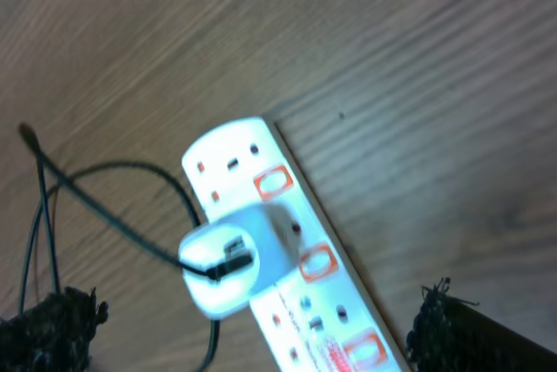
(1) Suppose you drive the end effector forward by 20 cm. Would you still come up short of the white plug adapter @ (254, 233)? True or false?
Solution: false
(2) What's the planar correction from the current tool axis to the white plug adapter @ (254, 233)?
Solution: 0.3 cm left, 2.3 cm down
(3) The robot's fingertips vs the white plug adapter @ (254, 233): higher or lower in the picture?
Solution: lower
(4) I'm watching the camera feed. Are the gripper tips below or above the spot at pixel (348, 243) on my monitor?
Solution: below
